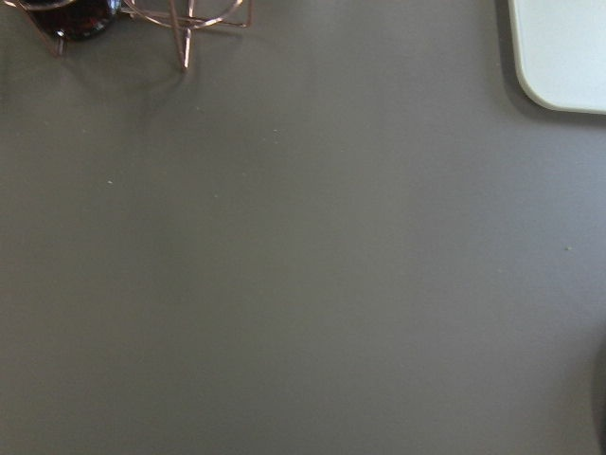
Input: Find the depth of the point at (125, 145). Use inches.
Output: 12.3
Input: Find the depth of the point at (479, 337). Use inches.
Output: 12.8
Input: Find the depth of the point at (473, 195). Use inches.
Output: 13.5
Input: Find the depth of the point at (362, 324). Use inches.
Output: 12.4
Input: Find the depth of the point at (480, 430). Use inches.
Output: 12.4
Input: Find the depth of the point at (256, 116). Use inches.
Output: 12.9
